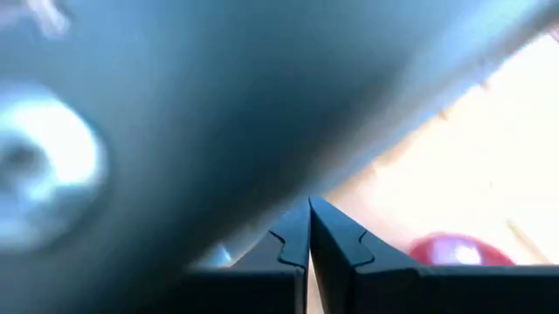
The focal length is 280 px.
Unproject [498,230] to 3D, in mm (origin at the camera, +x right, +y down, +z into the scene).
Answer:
(114, 39, 150)

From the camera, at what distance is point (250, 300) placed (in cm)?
3.5

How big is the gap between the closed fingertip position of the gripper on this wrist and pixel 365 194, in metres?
0.054

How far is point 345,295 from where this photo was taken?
0.209 ft

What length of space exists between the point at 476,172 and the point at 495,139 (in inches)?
0.95

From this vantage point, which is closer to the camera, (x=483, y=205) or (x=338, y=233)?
(x=338, y=233)

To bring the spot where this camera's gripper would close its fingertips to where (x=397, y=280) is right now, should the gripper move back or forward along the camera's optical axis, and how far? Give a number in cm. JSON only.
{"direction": "back", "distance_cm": 6.8}

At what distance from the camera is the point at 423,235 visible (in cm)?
14.8

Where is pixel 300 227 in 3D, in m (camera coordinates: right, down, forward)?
(0.004, 0.019, 0.076)

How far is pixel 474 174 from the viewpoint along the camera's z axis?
157mm

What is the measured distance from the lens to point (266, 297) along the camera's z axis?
3.5 centimetres

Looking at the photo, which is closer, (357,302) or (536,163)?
(357,302)

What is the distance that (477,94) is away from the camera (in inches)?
6.67

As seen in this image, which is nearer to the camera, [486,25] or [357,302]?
[357,302]

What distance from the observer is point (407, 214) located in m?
0.151

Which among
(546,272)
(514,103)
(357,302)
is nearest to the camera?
(546,272)

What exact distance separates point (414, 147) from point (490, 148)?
45mm

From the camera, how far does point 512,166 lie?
0.159m

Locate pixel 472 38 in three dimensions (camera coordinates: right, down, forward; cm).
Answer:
(12.2, -7.8, 18.4)

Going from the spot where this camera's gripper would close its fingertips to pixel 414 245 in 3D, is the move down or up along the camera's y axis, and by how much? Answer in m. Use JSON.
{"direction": "down", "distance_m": 0.027}

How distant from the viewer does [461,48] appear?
0.182 meters

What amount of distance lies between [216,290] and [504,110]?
0.198 meters

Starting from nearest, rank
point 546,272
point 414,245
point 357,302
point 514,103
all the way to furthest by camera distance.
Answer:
1. point 546,272
2. point 357,302
3. point 414,245
4. point 514,103

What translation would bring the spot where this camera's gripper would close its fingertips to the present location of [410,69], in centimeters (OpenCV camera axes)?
(7.0, -7.5, 7.1)

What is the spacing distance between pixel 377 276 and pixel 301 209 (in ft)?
0.144

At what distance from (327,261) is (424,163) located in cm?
10.8
